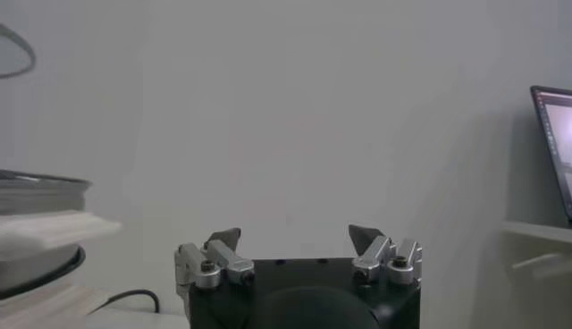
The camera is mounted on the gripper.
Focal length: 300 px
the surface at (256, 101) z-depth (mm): 499
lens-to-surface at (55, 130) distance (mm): 492
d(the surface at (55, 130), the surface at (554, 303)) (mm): 916
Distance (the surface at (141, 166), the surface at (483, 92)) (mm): 616
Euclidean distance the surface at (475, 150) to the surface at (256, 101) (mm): 396
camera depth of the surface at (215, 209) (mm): 493
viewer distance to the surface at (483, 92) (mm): 528
